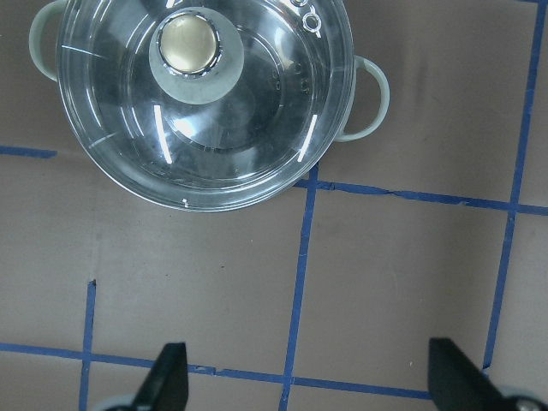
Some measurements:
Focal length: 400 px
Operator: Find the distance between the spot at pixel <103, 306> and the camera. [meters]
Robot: approximately 0.48 meters
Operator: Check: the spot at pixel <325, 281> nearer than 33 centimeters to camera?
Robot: no
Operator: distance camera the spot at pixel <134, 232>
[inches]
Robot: approximately 19 inches
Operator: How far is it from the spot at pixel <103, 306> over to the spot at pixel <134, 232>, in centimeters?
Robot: approximately 10 centimeters
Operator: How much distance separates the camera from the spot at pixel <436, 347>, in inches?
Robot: approximately 5 inches
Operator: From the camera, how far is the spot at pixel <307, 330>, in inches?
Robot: approximately 19 inches
